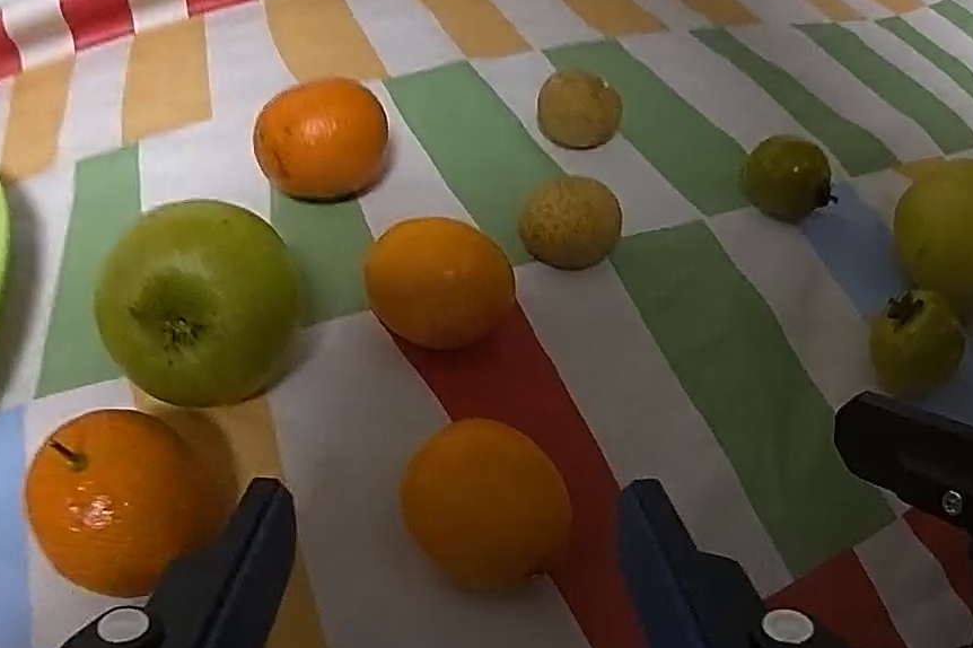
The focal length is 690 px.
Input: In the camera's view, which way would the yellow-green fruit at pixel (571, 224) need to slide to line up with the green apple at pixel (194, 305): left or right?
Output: Left
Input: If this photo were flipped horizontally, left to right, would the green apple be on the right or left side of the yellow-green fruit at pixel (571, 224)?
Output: Right
